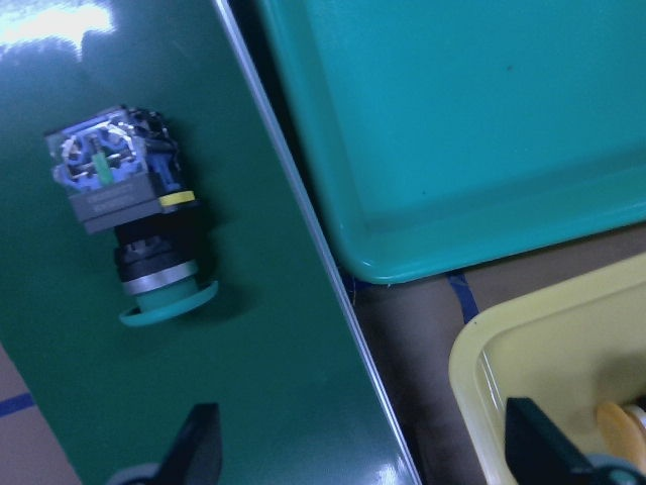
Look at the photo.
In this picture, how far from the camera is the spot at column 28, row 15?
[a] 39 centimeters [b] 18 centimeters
[b]
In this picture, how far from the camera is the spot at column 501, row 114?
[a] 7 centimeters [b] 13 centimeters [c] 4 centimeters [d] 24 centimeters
[d]
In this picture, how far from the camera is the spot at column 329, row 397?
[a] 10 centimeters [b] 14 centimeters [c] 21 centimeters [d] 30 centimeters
[c]
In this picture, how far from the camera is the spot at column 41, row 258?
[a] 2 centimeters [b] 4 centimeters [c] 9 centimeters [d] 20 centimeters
[d]
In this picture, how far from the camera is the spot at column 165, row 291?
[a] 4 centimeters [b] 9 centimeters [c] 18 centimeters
[c]
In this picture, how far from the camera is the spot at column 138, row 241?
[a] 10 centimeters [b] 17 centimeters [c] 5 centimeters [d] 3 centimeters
[b]
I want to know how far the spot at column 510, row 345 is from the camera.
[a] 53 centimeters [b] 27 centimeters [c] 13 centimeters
[b]
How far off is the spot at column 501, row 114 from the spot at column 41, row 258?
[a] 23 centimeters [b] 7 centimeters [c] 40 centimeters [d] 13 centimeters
[a]
